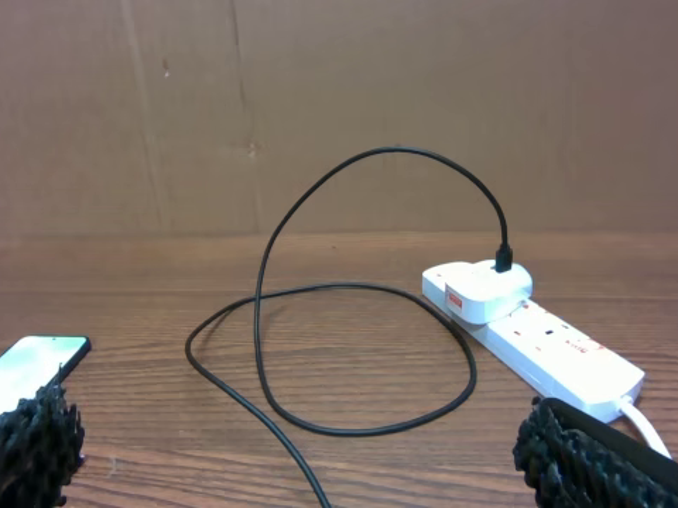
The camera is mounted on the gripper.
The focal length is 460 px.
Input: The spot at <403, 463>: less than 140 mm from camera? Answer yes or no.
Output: No.
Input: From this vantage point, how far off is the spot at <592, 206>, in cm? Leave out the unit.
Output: 59.9
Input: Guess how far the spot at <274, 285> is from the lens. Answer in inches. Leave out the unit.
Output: 20.3
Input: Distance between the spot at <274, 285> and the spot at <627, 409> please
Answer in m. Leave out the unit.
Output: 0.339
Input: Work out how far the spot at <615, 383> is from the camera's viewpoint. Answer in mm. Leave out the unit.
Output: 324
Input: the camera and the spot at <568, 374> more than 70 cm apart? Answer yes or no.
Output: No.
